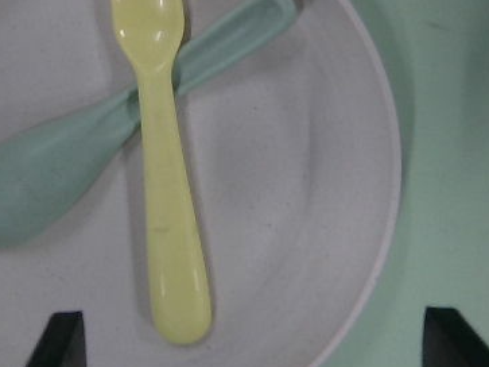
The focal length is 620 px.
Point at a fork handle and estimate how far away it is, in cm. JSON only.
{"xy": [177, 261], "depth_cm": 23.1}
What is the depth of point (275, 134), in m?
0.24
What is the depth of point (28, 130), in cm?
23.0
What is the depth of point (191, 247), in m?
0.23
